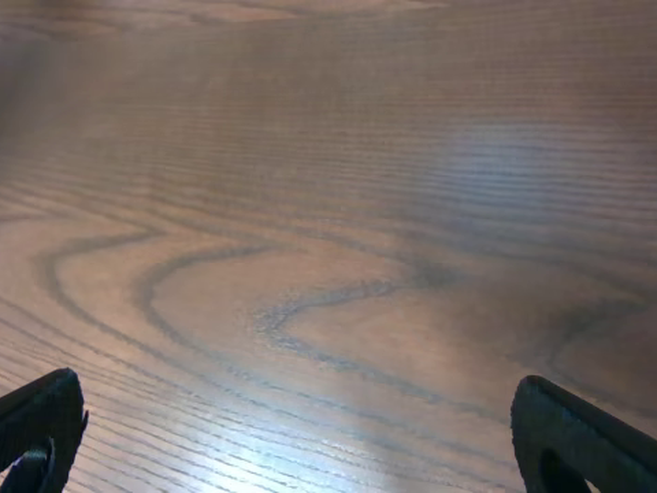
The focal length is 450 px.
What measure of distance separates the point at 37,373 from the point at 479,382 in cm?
28.5

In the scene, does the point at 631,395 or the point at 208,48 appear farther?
the point at 208,48

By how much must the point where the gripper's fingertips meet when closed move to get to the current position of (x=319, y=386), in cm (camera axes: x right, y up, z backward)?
(0.3, -4.1, -14.6)

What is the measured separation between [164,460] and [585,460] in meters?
0.238

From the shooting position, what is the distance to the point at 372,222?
0.858 ft

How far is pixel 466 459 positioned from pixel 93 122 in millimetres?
360

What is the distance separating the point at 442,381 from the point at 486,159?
124 mm

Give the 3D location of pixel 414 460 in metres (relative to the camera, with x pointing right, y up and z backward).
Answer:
(0.041, -0.103, -0.218)

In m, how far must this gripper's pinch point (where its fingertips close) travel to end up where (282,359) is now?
0.159

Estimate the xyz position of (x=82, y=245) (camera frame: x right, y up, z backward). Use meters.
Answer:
(-0.183, 0.001, -0.316)

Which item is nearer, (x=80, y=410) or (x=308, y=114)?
(x=80, y=410)

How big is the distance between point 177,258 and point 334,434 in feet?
0.492

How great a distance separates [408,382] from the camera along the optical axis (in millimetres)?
229

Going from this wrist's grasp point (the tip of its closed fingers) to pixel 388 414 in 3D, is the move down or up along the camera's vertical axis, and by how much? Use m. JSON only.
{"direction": "down", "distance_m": 0.050}

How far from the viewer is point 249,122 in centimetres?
31.0

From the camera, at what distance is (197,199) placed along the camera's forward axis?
0.987ft

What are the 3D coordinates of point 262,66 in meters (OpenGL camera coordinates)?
(-0.049, 0.133, -0.323)

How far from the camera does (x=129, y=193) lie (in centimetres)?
32.0

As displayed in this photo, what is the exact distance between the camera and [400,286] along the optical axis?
0.807 ft

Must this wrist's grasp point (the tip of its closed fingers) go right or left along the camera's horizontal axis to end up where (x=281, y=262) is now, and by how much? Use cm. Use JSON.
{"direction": "left", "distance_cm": 2.1}

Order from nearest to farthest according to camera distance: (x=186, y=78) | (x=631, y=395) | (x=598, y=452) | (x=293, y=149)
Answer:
(x=598, y=452)
(x=631, y=395)
(x=293, y=149)
(x=186, y=78)

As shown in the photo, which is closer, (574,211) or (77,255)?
(574,211)

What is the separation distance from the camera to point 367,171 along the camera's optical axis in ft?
0.896

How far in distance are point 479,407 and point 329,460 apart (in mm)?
79

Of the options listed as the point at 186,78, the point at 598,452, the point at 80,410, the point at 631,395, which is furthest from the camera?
the point at 186,78

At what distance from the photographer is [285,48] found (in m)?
0.322

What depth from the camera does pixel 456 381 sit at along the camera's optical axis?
22.4 centimetres
